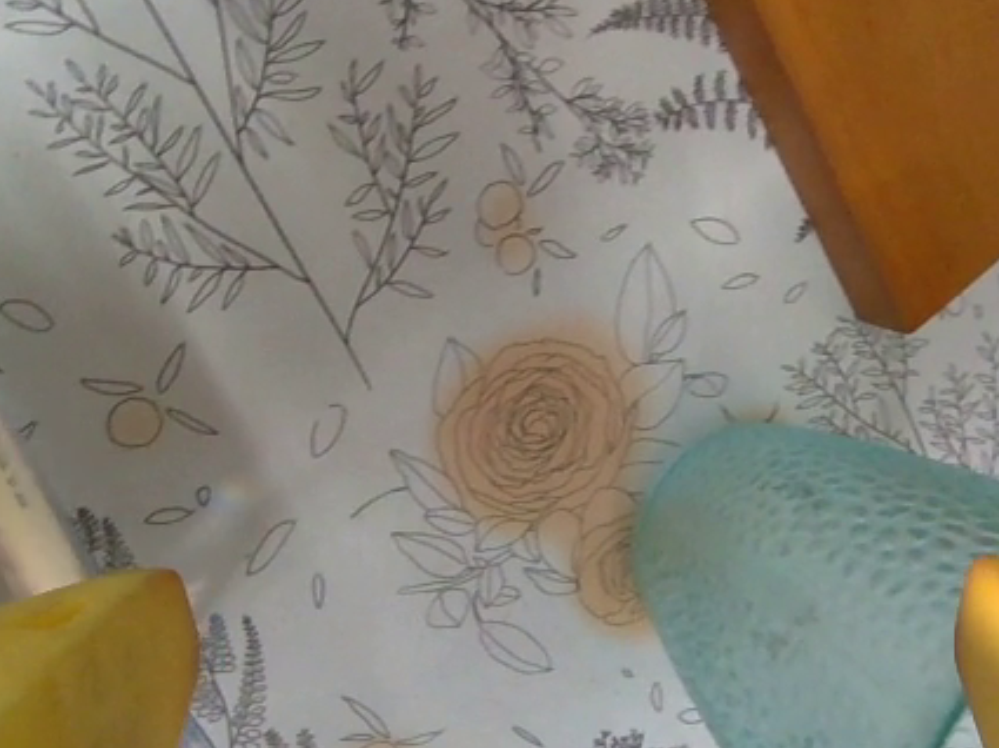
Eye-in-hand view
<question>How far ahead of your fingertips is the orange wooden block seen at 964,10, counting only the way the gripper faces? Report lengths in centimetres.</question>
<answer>roughly 13.0 cm</answer>
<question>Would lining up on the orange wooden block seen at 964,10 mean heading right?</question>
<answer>yep</answer>
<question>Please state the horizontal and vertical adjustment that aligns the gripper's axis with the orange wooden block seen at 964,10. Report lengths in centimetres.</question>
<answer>8.5 cm to the right, 3.7 cm up</answer>
